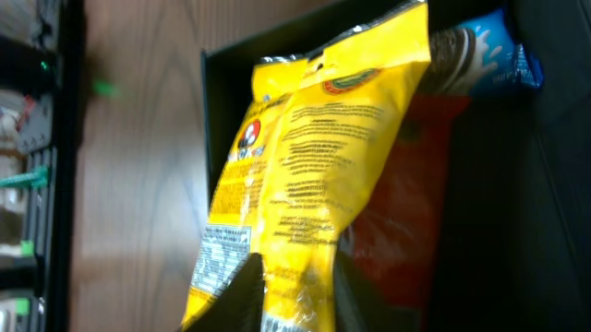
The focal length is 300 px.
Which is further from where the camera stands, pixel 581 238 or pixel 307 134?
pixel 581 238

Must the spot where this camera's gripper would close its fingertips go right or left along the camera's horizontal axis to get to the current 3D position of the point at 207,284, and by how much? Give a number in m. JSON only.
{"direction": "left", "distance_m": 0.040}

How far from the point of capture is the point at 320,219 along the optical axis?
3.82 inches

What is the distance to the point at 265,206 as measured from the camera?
0.117 m

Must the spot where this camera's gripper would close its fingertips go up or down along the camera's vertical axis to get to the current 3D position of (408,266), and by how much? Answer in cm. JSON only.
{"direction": "down", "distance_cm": 2.2}

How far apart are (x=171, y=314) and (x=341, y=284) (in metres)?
0.259

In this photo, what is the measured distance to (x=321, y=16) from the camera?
164 millimetres

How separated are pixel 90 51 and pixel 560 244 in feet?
1.698

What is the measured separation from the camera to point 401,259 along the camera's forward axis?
0.165m

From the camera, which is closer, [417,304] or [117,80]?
[417,304]

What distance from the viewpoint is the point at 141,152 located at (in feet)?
1.059

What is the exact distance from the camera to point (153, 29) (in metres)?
0.345

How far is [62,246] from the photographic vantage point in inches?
13.71

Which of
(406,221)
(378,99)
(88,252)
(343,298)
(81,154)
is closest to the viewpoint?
(343,298)

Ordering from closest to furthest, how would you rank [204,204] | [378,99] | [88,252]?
[378,99]
[204,204]
[88,252]

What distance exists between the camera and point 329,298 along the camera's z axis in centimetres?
8.8

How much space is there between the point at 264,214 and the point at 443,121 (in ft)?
0.421

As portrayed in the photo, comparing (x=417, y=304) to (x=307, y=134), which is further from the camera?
(x=417, y=304)

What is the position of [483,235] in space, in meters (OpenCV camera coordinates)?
(0.114, 0.043, 0.178)

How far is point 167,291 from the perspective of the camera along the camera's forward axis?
27.9 cm

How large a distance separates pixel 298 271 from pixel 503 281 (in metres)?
0.146

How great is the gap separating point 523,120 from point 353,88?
0.408ft

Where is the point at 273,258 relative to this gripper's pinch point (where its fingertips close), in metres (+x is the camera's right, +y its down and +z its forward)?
(-0.006, -0.003, 0.008)

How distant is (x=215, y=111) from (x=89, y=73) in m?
0.312

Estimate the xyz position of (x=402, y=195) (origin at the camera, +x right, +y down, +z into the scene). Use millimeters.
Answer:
(62, 17, 169)

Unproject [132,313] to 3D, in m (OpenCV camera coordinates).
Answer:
(-0.159, 0.148, 0.295)

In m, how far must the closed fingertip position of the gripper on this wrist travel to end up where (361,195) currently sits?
0.034
